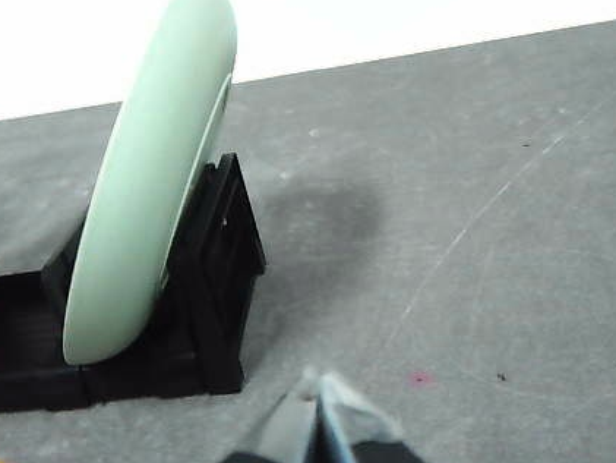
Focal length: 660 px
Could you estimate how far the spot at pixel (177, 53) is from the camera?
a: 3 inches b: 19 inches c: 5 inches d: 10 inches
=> d
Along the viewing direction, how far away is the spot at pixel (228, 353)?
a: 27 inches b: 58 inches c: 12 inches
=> c
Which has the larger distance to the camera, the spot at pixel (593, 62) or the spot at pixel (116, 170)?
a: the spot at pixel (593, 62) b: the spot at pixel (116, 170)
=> a
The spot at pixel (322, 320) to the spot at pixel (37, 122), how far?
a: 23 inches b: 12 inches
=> a
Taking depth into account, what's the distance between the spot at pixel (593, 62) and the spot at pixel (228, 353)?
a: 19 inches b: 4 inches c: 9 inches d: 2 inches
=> a
